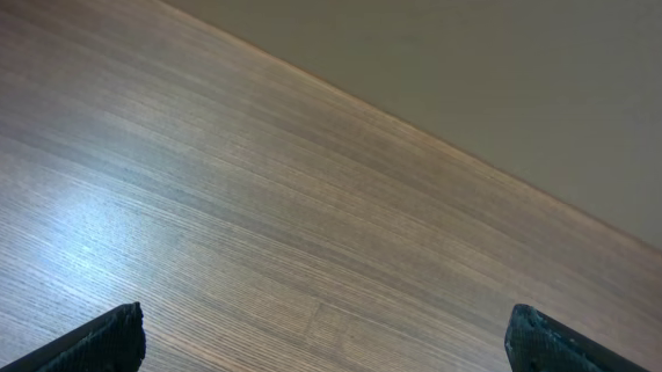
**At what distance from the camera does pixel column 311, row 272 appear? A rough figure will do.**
Its depth is about 421 millimetres.

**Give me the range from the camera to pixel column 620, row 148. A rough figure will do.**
Roughly 443 millimetres.

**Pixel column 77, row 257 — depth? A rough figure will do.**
368 millimetres from the camera.

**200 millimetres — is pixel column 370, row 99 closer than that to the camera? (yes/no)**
no

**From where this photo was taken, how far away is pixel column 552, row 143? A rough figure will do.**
It's about 477 millimetres away.

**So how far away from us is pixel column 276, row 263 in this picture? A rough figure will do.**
About 415 millimetres from the camera.

